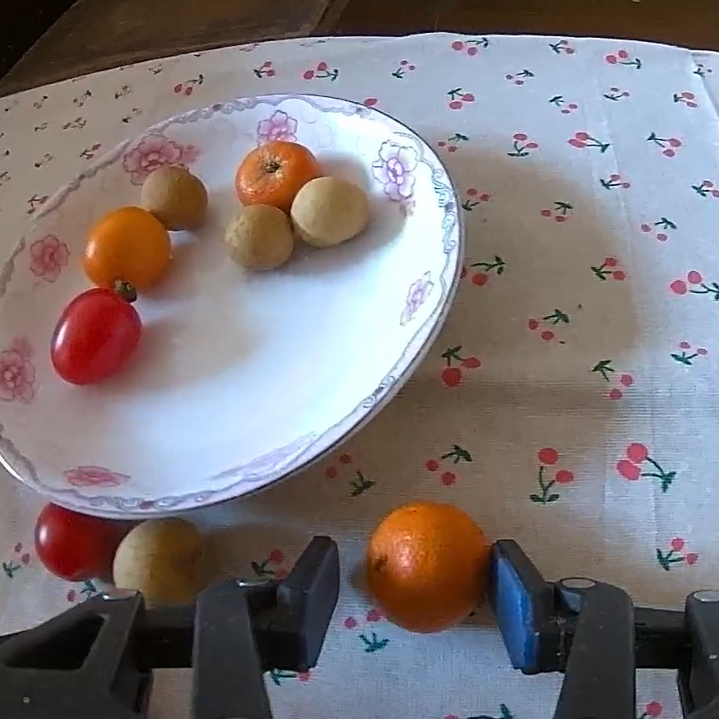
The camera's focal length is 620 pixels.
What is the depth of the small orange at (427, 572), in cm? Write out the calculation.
Real size: about 3.0 cm
Endpoints: (427, 502), (427, 632)
Size in pixels = 632 - 502 = 130 px
Distance from the camera = focal length * real size / size in pixels = 620 * 3.0 / 130 = 14.3 cm
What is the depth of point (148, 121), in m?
0.300
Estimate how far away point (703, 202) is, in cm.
22.7
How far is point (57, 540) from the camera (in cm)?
16.5
